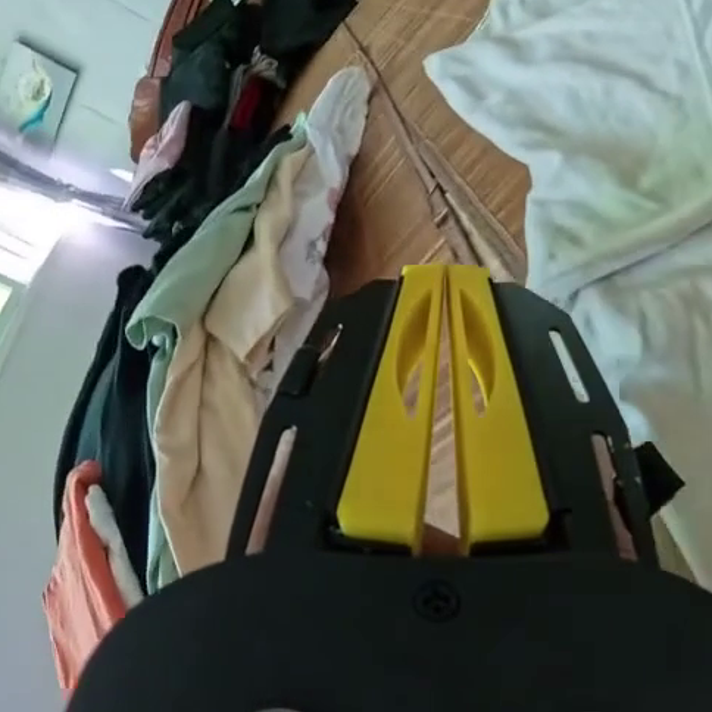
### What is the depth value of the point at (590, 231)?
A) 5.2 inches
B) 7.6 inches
B) 7.6 inches

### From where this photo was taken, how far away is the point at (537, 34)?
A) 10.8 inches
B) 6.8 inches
A) 10.8 inches

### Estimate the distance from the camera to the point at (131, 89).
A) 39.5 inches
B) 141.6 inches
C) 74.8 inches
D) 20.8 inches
C) 74.8 inches

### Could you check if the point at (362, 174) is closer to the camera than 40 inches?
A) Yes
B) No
A) Yes

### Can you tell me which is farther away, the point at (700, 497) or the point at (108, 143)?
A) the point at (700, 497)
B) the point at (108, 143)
B) the point at (108, 143)

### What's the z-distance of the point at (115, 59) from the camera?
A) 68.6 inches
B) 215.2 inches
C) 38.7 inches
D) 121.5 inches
A) 68.6 inches

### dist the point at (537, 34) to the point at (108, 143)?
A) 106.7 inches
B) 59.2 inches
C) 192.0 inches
A) 106.7 inches

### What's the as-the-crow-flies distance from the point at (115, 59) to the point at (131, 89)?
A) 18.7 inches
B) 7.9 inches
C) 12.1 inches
B) 7.9 inches

